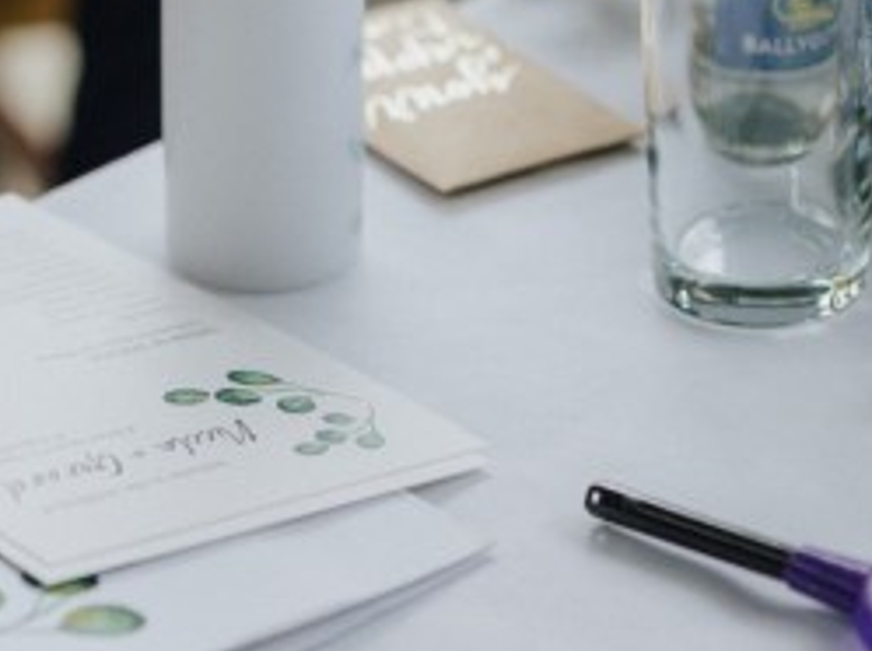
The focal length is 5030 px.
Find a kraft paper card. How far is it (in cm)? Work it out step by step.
Position in the image: (471, 99)
Opposite edges: (365, 61), (632, 141)
Apparent size = sqrt((632 - 365)^2 + (141 - 61)^2) = 279 px
True size: about 8.6 cm
Distance = focal length * true size / apparent size = 5030 * 8.6 / 279 = 155.0 cm
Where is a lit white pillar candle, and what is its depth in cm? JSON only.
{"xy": [260, 29], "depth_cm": 143.2}
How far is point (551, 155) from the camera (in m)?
1.52
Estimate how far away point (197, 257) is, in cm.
145.3
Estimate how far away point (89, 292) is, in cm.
144.2
